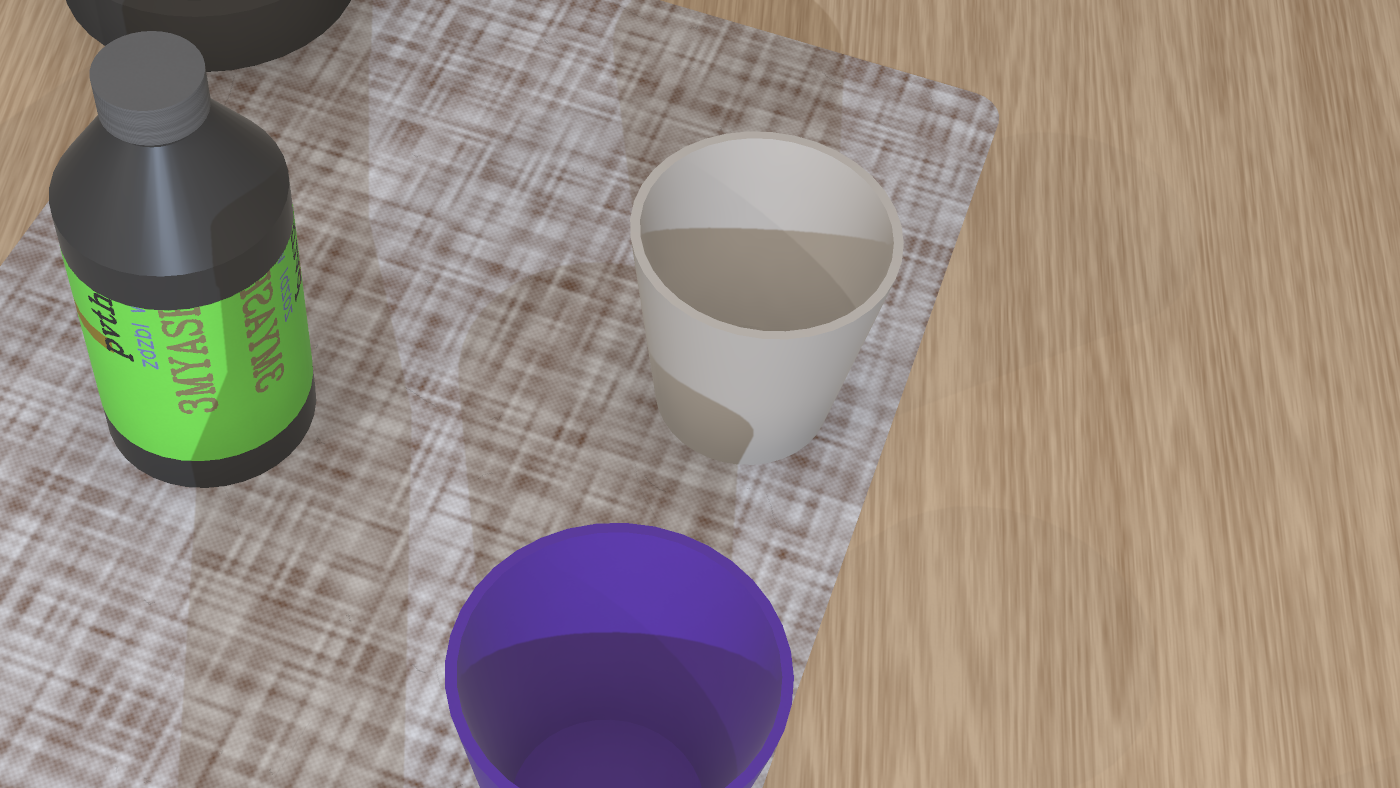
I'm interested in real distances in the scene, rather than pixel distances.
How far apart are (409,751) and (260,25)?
28.5cm

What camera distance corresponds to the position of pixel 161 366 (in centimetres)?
59.0

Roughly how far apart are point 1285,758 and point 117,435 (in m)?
0.372

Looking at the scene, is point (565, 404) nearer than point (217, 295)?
No

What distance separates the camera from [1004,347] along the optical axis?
2.297ft

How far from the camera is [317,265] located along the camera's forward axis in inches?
27.48

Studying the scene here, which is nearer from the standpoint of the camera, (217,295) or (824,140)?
(217,295)

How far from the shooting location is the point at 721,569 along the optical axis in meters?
0.539

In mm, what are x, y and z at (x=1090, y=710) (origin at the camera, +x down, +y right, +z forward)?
(96, 119, 618)

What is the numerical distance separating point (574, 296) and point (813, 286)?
0.086m

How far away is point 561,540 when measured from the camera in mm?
539

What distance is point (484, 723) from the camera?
0.547 meters

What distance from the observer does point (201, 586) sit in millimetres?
620

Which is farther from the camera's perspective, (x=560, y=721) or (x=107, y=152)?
(x=560, y=721)

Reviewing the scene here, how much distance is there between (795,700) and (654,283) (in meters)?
0.132

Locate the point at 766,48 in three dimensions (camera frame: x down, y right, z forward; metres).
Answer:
(-0.132, 0.025, 0.779)

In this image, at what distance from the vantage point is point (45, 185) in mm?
711
